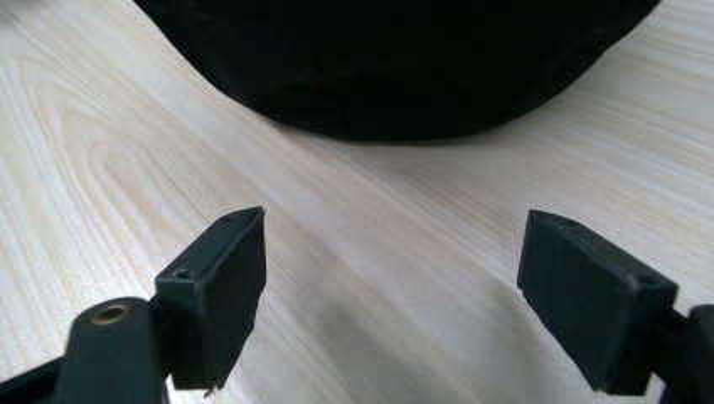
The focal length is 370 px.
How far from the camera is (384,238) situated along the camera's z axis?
0.419 ft

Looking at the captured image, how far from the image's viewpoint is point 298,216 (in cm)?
13.8

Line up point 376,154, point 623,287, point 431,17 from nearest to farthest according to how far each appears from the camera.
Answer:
point 623,287 < point 431,17 < point 376,154

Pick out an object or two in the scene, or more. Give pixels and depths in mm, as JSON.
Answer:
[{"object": "cap", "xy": [396, 58], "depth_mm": 103}]

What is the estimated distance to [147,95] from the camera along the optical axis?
19.4 centimetres

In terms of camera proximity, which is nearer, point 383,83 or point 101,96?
point 383,83

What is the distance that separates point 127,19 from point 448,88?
23.8 centimetres

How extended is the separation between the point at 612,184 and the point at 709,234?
0.029m

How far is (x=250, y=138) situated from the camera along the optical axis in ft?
0.539

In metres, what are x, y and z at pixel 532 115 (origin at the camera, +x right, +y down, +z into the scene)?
(0.071, -0.035, 0.147)

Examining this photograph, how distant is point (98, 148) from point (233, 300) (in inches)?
5.95

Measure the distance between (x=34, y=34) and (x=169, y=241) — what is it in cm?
22.6

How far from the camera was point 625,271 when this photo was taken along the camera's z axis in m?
0.063

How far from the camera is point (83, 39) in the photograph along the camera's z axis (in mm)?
237

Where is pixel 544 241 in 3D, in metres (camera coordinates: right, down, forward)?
(0.043, 0.009, 0.084)

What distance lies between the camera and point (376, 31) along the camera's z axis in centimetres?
9.6

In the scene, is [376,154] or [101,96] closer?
[376,154]

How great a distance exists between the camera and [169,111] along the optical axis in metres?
0.183
